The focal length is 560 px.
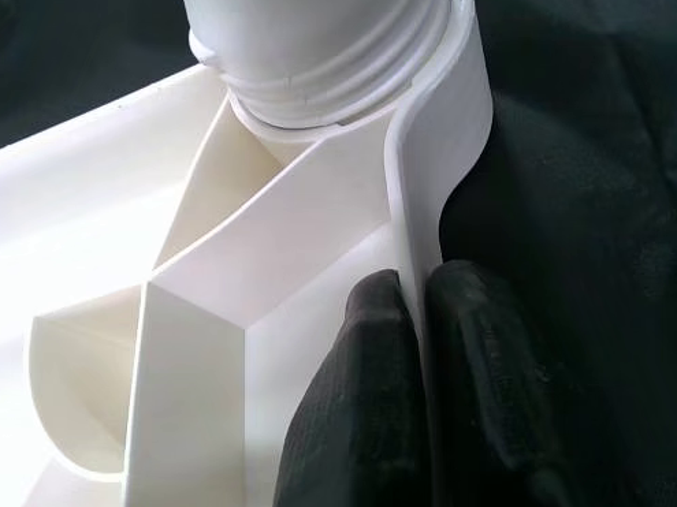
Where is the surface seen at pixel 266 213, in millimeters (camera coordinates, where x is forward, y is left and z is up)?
(125, 16, 9)

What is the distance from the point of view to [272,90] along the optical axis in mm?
107

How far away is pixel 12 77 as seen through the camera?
0.26 meters

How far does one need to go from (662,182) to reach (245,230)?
8.9 centimetres

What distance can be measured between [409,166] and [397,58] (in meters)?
0.02

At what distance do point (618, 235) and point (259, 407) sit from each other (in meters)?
0.09

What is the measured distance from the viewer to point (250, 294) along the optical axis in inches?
5.71

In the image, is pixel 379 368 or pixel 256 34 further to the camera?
pixel 256 34

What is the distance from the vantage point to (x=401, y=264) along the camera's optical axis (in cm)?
8.6

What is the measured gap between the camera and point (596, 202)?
114 millimetres

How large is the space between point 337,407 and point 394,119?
6.2 centimetres

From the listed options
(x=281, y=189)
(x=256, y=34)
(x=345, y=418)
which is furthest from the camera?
(x=281, y=189)

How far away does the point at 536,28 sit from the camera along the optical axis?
13.6 cm

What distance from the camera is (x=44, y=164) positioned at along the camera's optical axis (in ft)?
0.62

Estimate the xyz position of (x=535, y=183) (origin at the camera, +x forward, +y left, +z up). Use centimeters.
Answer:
(12.1, -4.4, 1.6)

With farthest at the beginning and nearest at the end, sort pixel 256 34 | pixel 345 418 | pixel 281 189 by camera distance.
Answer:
1. pixel 281 189
2. pixel 256 34
3. pixel 345 418

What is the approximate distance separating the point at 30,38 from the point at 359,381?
0.909ft

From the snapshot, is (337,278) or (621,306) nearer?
(621,306)

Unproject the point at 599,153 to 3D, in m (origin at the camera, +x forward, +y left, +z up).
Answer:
(0.117, -0.056, 0.022)

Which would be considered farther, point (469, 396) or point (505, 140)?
point (505, 140)

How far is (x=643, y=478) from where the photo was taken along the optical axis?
9.0 centimetres

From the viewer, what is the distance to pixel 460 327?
68 millimetres
